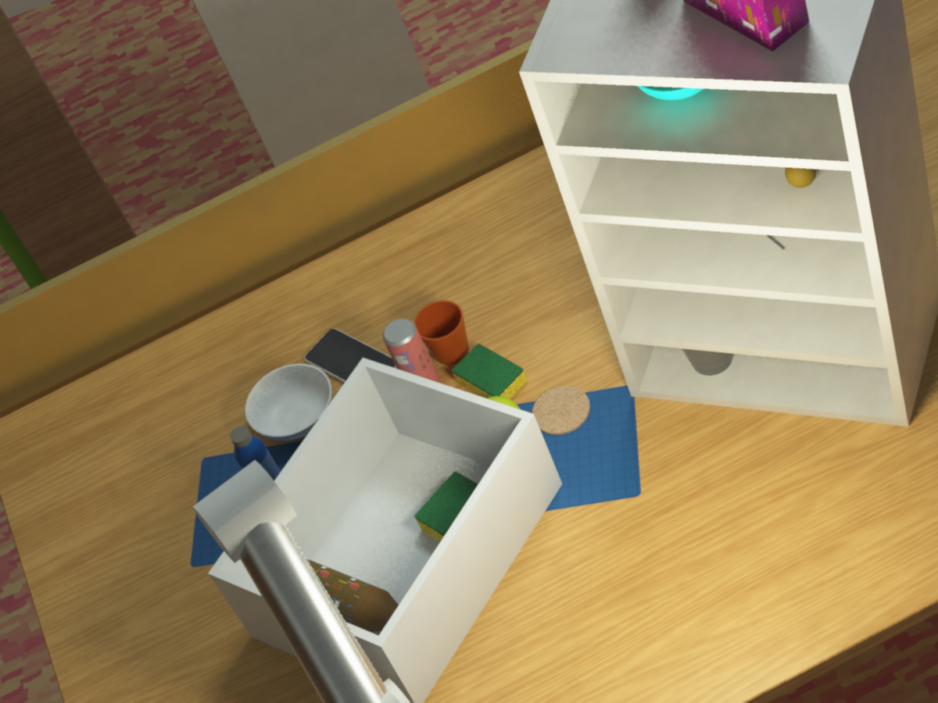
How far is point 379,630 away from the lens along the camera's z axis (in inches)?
109.33

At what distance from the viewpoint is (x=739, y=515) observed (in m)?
2.765

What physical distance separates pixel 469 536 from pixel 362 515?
0.292 metres

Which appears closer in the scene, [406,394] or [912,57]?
[406,394]

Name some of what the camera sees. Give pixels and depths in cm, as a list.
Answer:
- bowl (288, 401): 312.2 cm
- coaster (561, 410): 296.3 cm

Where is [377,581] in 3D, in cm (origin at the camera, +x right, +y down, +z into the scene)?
(-13.2, 33.1, 285.9)

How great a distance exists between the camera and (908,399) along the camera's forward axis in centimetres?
276.4

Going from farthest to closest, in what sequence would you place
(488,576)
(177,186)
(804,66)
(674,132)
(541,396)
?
(177,186) > (541,396) > (488,576) > (674,132) > (804,66)

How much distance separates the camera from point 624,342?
2845 millimetres

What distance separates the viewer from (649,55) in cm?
241.0

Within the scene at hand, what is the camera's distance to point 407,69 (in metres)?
4.433

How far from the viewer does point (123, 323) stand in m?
3.288

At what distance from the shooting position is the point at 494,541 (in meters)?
2.760

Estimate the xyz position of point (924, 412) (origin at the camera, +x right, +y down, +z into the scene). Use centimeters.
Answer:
(63.9, 8.6, 278.9)

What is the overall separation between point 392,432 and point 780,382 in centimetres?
58.8

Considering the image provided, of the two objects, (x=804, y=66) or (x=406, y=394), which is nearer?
(x=804, y=66)

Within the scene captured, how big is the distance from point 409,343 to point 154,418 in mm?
486

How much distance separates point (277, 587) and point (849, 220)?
867mm
